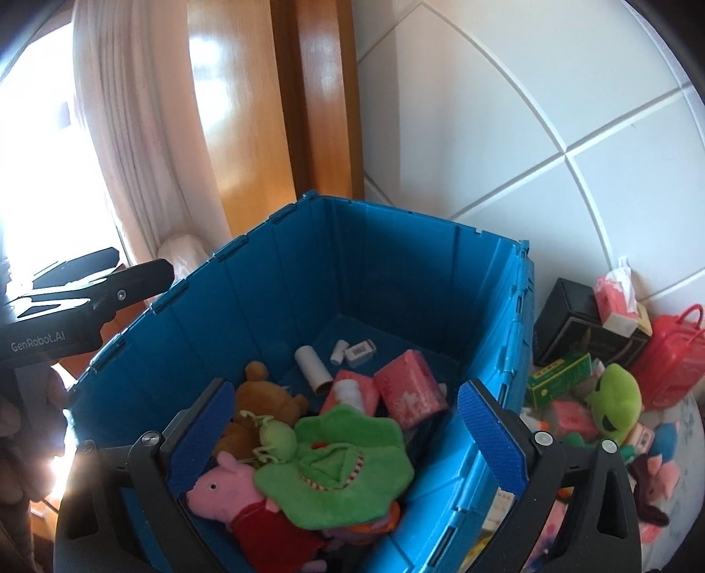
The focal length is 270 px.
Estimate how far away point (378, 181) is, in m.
0.612
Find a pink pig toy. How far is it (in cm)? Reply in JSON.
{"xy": [238, 489], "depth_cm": 26.3}
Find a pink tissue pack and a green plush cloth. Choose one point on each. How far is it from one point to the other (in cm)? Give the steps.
Pink tissue pack: at (410, 395), depth ≈ 41.9 cm
Green plush cloth: at (339, 463), depth ≈ 31.9 cm
Gap in the image plane ≈ 13.0 cm
Depth gap = 41.9 − 31.9 = 10.0 cm
Total distance = √(gap in the image plane² + depth gap²) = √(13.0² + 10.0²) = 16.4 cm
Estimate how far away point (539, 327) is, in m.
0.526
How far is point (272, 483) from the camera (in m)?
0.286
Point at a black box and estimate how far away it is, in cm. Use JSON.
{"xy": [573, 326], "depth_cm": 39.9}
